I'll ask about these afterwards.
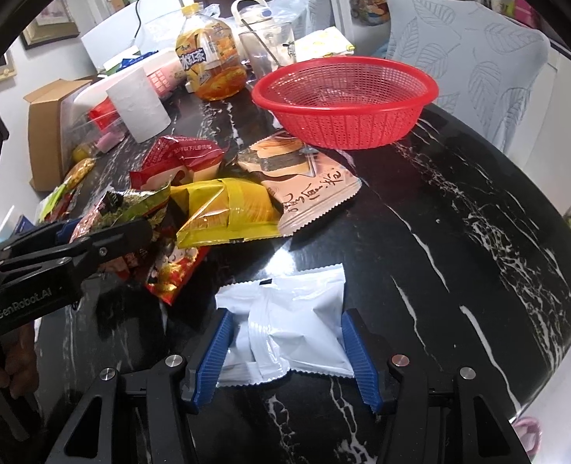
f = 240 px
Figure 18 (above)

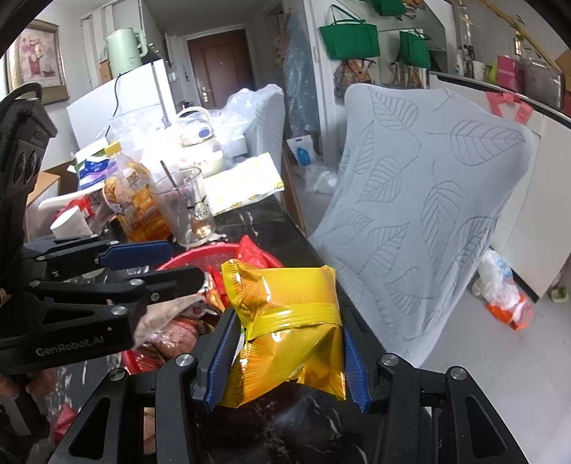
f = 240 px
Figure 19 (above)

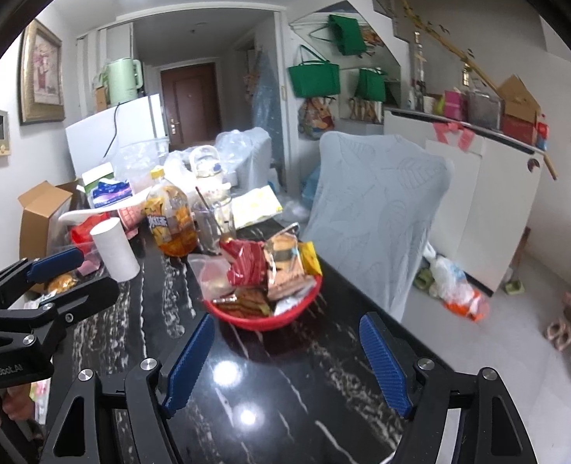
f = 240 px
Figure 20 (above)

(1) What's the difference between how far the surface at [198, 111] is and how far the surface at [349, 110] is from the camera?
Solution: The surface at [198, 111] sits 119.5 cm further back.
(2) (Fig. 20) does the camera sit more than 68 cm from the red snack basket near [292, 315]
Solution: nope
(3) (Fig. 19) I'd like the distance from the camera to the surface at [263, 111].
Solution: Its depth is about 51.1 cm.
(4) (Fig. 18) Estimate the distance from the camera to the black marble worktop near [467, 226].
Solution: I'd estimate 13.5 cm.
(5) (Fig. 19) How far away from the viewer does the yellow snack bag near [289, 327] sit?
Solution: 8.6 cm or so.
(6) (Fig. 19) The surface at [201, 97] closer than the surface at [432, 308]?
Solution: nope
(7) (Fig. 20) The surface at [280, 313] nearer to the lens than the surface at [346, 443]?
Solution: nope
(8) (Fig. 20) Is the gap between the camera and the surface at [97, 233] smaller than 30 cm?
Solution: nope
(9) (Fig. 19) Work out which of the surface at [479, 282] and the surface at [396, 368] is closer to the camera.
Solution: Looks like the surface at [396, 368].
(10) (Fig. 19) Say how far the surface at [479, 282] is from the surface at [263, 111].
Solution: 124.6 cm
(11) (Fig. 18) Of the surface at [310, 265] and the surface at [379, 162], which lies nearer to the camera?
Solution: The surface at [310, 265].
